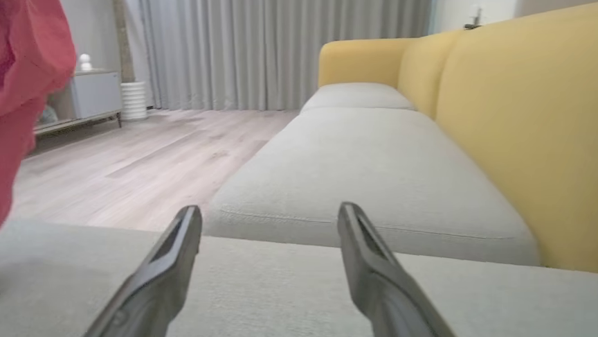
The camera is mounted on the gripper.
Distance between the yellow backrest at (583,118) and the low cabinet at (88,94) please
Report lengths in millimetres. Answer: I'd say 2868 millimeters.
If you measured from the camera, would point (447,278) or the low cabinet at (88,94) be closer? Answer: Point (447,278) is the nearer one.
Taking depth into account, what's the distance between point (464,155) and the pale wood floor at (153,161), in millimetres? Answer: Approximately 1687 millimeters.
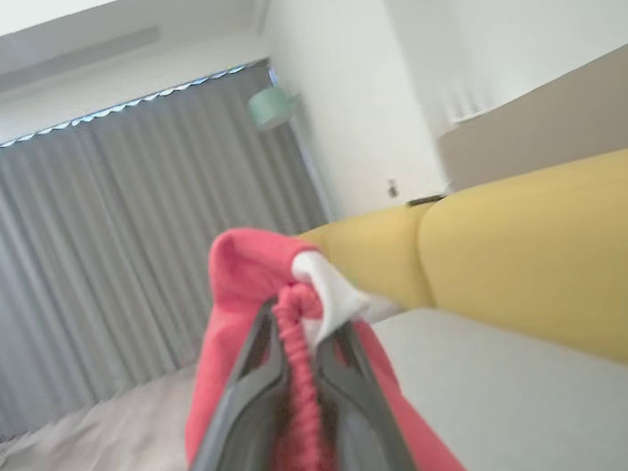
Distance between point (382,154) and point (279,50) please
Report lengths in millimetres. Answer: I'd say 1498 millimeters.
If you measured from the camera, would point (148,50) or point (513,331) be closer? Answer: Point (513,331) is the nearer one.
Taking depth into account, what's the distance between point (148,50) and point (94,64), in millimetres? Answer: Approximately 404 millimeters.
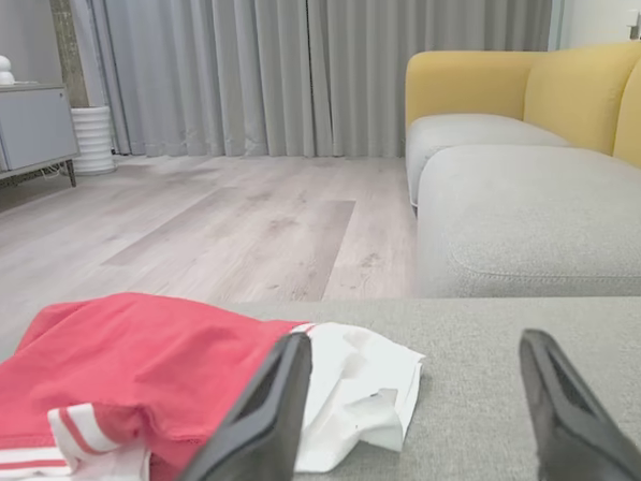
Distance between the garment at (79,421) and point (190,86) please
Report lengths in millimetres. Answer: I'd say 3834 millimeters.
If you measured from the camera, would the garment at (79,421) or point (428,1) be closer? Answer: The garment at (79,421) is the nearer one.
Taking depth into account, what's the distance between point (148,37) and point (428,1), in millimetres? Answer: Approximately 1828 millimeters.
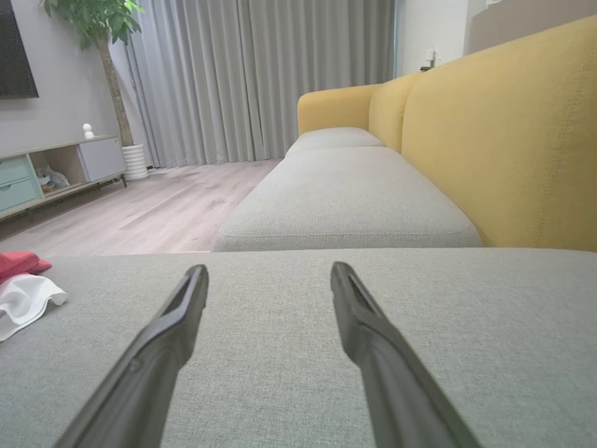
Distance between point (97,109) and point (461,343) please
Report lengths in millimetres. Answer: I'd say 3727 millimeters.
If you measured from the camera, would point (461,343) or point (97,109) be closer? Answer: Point (461,343) is the nearer one.
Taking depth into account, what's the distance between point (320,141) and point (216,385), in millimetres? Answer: Approximately 1852 millimeters.
